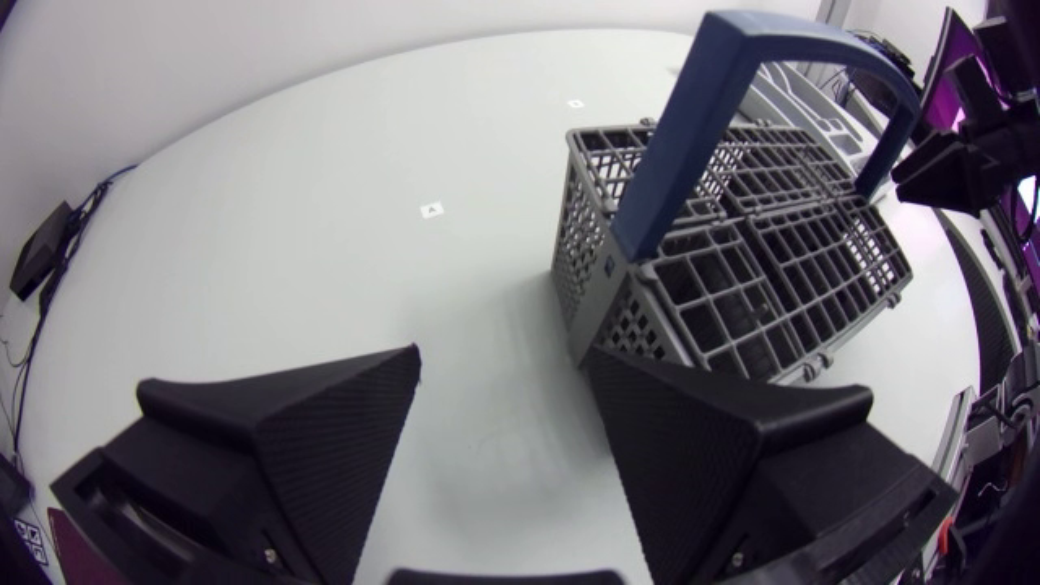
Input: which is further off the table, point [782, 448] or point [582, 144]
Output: point [782, 448]
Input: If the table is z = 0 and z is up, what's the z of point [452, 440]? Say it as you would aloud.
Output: zero centimetres
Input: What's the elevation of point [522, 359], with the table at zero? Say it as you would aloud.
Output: zero centimetres
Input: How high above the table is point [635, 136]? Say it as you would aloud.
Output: twelve centimetres
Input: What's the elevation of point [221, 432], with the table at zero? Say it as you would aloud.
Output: seventeen centimetres
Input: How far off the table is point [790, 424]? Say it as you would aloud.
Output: eighteen centimetres
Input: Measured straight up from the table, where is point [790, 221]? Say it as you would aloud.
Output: twelve centimetres
